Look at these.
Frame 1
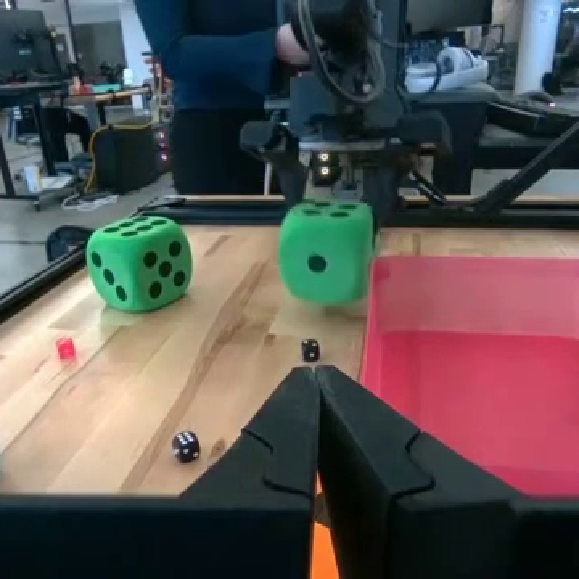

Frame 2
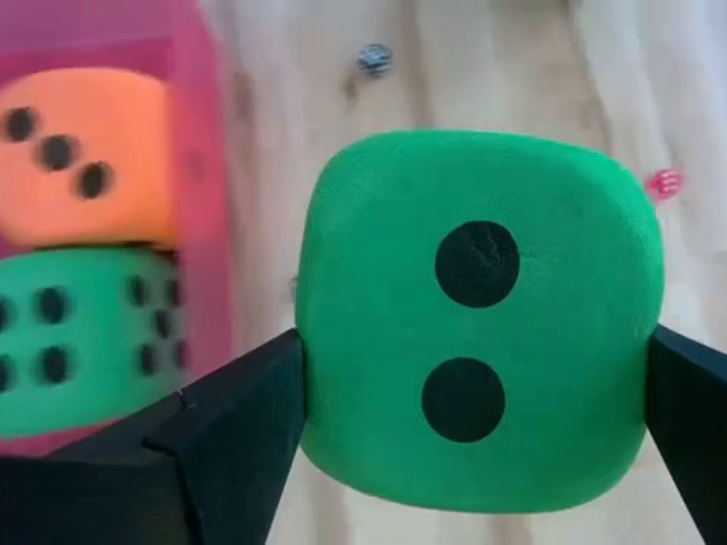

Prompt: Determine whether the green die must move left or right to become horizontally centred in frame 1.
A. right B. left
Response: A

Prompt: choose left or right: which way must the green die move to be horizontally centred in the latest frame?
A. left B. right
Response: A

